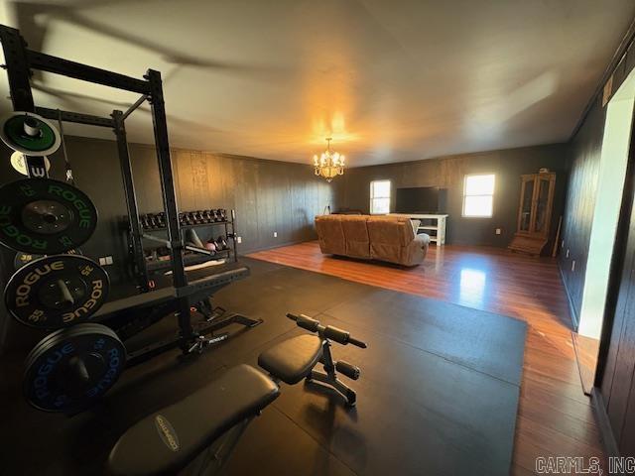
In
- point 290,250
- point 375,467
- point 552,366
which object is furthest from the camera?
point 290,250

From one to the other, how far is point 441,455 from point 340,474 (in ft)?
1.75

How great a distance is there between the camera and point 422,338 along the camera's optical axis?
2355mm

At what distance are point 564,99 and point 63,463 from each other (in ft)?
16.6

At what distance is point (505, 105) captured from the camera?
9.64 ft

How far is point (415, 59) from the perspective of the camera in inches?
75.2

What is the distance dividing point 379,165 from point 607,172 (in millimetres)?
6097

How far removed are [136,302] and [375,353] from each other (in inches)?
77.5

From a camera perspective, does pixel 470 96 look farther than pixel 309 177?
No

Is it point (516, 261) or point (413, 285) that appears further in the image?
point (516, 261)

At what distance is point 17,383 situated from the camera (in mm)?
1908

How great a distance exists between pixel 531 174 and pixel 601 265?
4.13 m

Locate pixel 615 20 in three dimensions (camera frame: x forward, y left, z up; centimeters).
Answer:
(148, -175, 128)

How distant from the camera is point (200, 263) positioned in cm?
511

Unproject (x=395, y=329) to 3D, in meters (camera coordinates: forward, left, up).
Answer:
(2.54, -0.78, -0.92)

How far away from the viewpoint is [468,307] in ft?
9.69

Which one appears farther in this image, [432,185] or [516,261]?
[432,185]

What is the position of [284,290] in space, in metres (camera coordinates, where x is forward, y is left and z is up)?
(3.70, 0.49, -0.76)

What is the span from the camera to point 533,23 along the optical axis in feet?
4.97

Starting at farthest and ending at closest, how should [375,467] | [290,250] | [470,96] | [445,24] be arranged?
[290,250], [470,96], [445,24], [375,467]

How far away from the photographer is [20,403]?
1723mm

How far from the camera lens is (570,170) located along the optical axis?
4754 mm

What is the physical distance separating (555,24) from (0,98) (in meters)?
4.55
